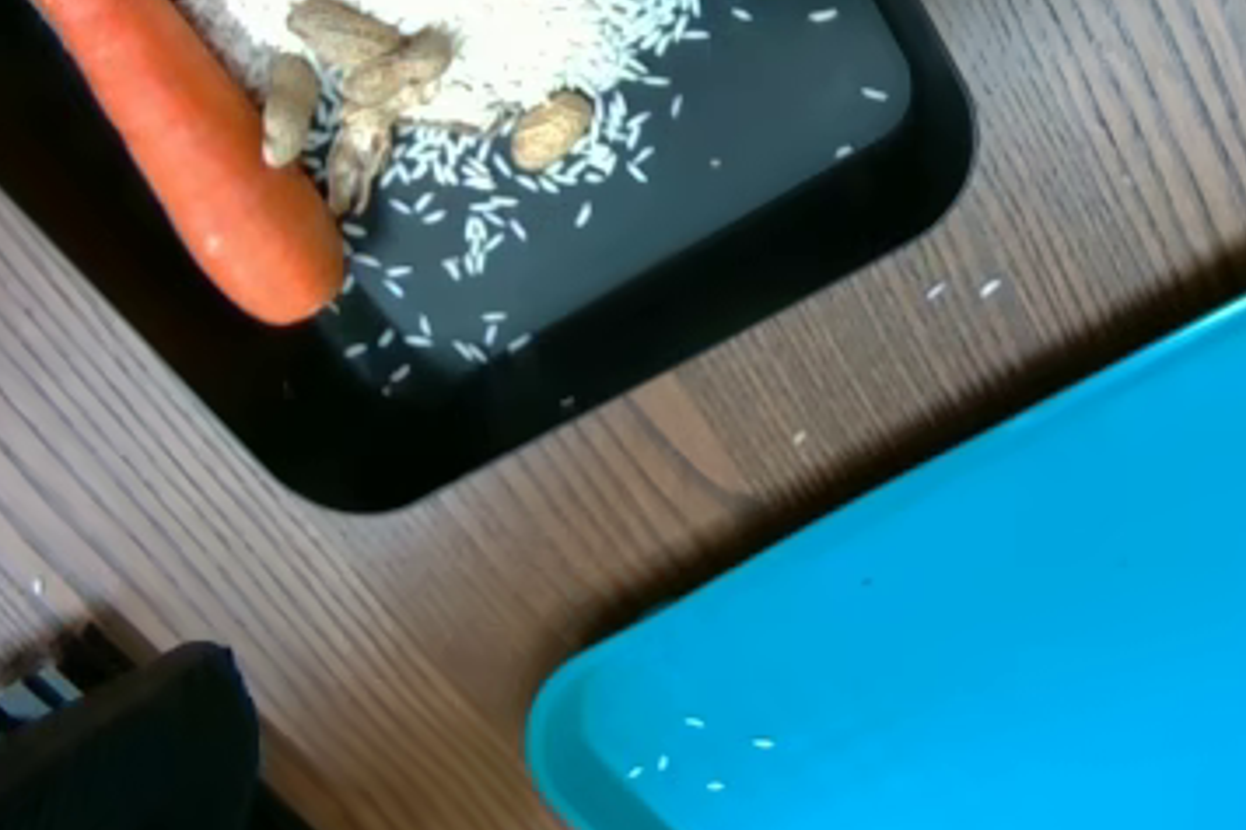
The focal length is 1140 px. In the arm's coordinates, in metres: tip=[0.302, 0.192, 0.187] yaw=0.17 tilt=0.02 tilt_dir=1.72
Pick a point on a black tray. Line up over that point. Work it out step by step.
Black tray: pixel (803, 173)
Spot straight below the gripper: (792, 98)
Offset right in the image ≈ 0.003 m
Offset up in the image ≈ -0.019 m
Image right, in the arm's axes = (cos(yaw), sin(yaw)) = (cos(0.17), sin(0.17)) = (0.986, 0.169)
Image up, in the arm's axes = (-sin(yaw), cos(yaw)) = (-0.169, 0.986)
Move = offset right · image right + offset up · image up = 0.003 · (0.986, 0.169) + (-0.019) · (-0.169, 0.986) = (0.006, -0.018) m
New position = tip + move = (0.302, 0.192) + (0.006, -0.018) = (0.308, 0.174) m
Distance to move = √(0.006² + (-0.018)²) = 0.019 m
Lined up to begin with (within 0.02 m)? 0.019 < 0.02, so yes
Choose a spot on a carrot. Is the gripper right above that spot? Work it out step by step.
Carrot: pixel (243, 208)
Spot straight below the gripper: (792, 98)
Offset right in the image ≈ -0.123 m
Offset up in the image ≈ -0.020 m
Image right, in the arm's axes = (cos(yaw), sin(yaw)) = (cos(0.17), sin(0.17)) = (0.986, 0.169)
Image up, in the arm's axes = (-sin(yaw), cos(yaw)) = (-0.169, 0.986)
Move = offset right · image right + offset up · image up = -0.123 · (0.986, 0.169) + (-0.020) · (-0.169, 0.986) = (-0.118, -0.041) m
New position = tip + move = (0.302, 0.192) + (-0.118, -0.041) = (0.184, 0.151) m
Distance to move = √((-0.118)² + (-0.041)²) = 0.125 m
Lined up (within 0.02 m)? 0.125 ≥ 0.02, so no
